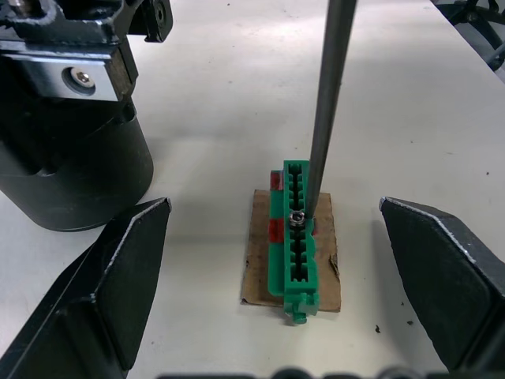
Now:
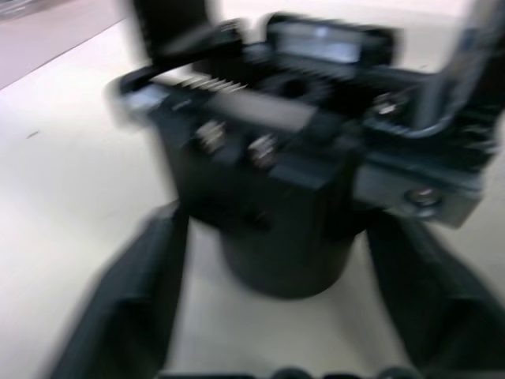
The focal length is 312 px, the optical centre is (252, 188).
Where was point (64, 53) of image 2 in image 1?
out of view
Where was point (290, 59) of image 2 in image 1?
out of view
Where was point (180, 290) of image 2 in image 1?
on the gripper
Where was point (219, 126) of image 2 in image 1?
out of view
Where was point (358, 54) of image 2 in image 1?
out of view
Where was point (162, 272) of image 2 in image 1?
on the gripper
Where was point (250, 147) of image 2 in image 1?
out of view
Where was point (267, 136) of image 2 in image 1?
out of view
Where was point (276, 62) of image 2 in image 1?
out of view
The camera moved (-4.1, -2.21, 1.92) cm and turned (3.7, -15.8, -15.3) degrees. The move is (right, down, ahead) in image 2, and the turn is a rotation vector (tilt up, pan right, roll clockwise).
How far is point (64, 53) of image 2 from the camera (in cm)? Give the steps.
In image 1: out of view, so can't triangulate
Estimated depth ≈ 21.6 cm
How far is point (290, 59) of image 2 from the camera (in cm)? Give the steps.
In image 1: out of view, so can't triangulate
Estimated depth ≈ 7.2 cm
